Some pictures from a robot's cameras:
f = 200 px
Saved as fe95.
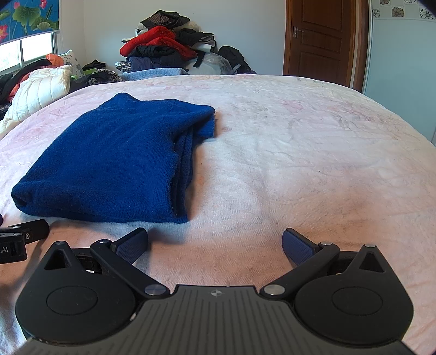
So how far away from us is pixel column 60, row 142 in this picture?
20.2 cm
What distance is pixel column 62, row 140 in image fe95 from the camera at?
20.5 cm
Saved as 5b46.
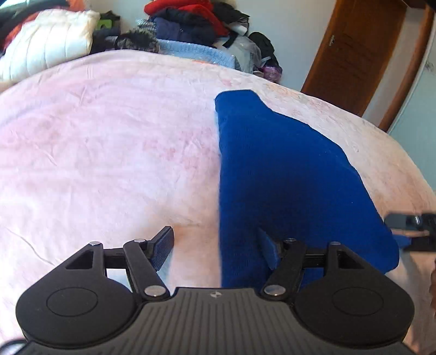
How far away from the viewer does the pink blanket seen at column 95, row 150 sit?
19.5 cm
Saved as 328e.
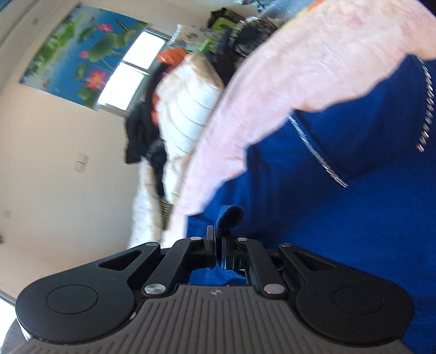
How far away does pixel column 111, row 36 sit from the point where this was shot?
159.7 cm
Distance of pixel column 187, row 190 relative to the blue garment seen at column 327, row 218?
45.6 cm
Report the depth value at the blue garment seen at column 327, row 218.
17.0 cm
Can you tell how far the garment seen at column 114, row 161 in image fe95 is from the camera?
17.5 cm
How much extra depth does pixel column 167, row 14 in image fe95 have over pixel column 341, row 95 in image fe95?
87.5 cm
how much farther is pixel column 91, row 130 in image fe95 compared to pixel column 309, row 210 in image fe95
6.1 cm
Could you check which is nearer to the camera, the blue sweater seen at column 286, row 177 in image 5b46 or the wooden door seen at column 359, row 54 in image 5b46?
The blue sweater
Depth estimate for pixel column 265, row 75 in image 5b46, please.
166.6 cm
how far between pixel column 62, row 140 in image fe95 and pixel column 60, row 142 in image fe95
0.5 cm
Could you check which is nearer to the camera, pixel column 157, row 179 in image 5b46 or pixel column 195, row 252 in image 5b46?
Pixel column 195, row 252 in image 5b46
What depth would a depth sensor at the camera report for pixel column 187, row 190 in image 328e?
58.6 cm
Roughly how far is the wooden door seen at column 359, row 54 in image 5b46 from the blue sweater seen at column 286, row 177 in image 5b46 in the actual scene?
244.4 cm
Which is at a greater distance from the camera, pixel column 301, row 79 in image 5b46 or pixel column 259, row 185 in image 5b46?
Pixel column 301, row 79 in image 5b46
